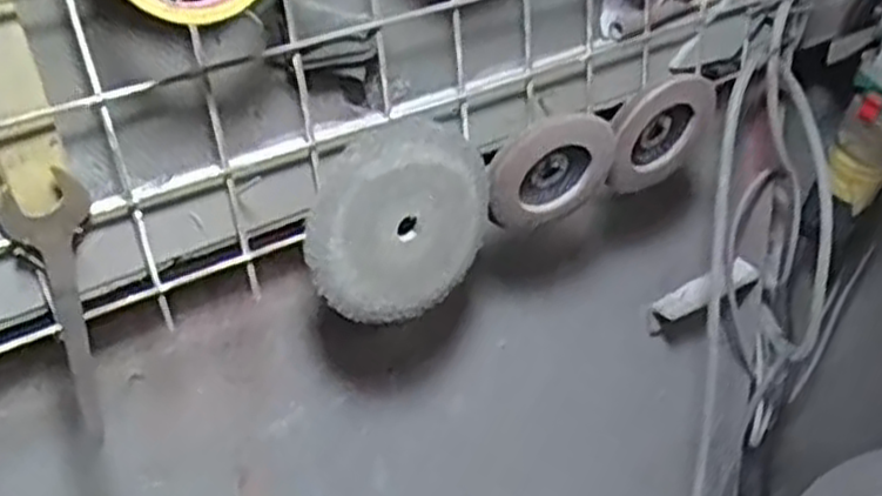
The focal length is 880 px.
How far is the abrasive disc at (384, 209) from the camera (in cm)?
57.9
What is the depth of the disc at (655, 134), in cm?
66.9
